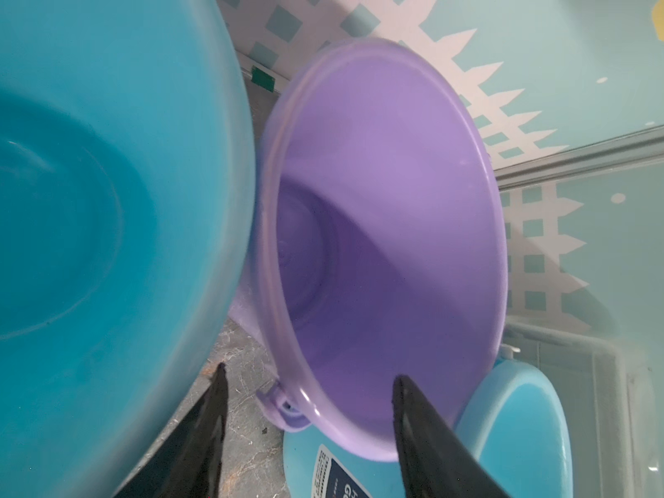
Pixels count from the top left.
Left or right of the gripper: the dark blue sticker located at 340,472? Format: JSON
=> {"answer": "right"}
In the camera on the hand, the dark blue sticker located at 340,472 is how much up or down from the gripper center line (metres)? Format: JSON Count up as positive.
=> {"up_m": -0.135}
